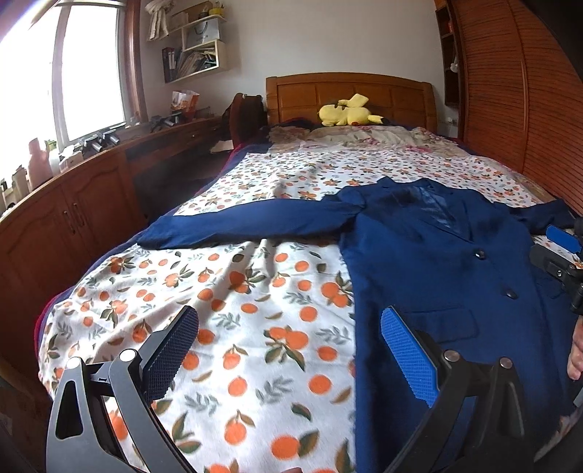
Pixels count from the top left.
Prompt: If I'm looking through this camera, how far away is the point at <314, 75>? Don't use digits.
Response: One hundred forty-nine centimetres.

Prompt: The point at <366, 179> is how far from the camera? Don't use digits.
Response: Sixty-five centimetres.

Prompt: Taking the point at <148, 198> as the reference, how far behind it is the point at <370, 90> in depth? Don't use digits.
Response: Forty-two centimetres.

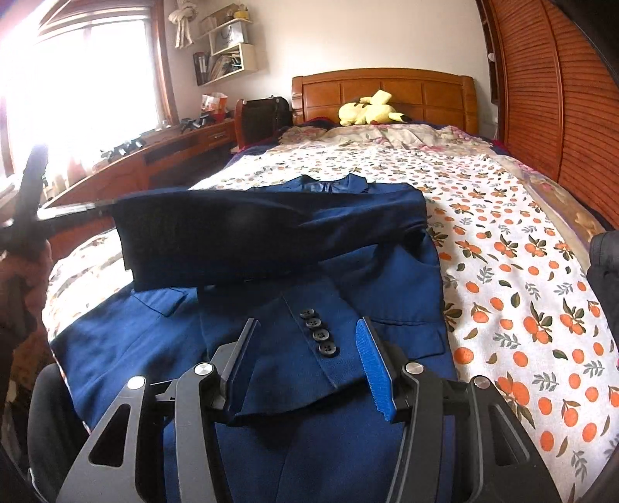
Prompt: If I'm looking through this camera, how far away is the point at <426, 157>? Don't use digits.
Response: Seventy-nine centimetres.

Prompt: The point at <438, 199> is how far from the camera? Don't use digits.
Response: Forty-seven centimetres.

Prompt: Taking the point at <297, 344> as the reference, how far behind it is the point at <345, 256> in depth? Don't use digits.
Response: Eleven centimetres.

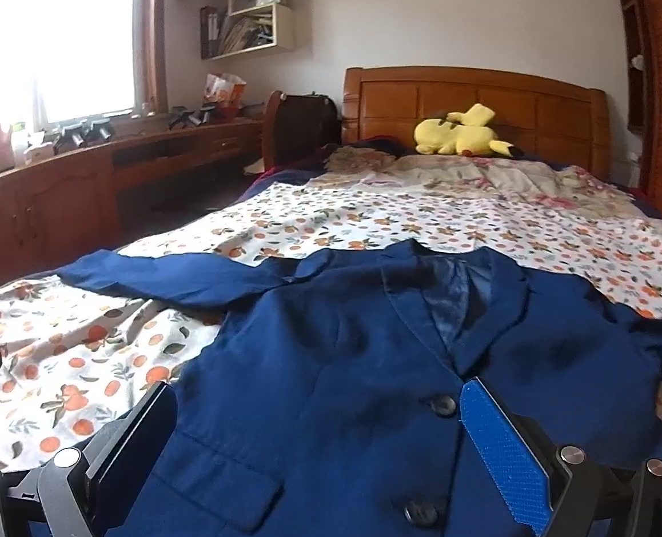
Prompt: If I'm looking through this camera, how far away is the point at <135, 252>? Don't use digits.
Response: Sixty-five centimetres.

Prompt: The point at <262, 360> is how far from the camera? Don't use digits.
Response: Thirty-one centimetres.

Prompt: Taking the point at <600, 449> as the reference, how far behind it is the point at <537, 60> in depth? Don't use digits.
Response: One hundred twenty-four centimetres.

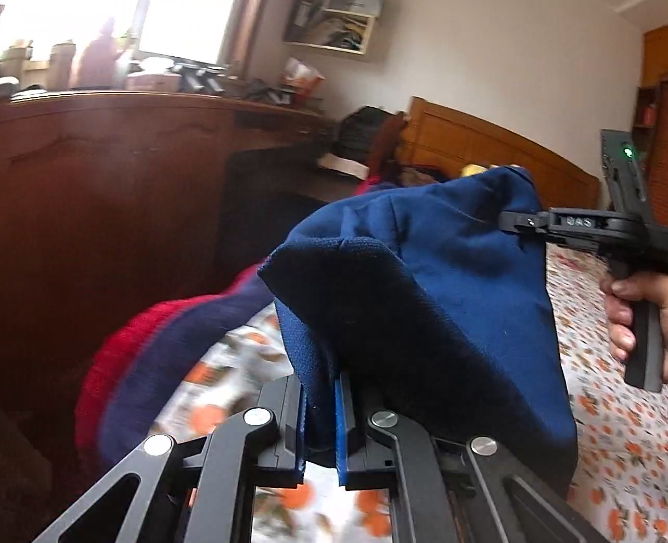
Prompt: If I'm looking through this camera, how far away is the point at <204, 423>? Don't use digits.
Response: Twenty centimetres.

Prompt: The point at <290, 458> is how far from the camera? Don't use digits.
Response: Seven centimetres.

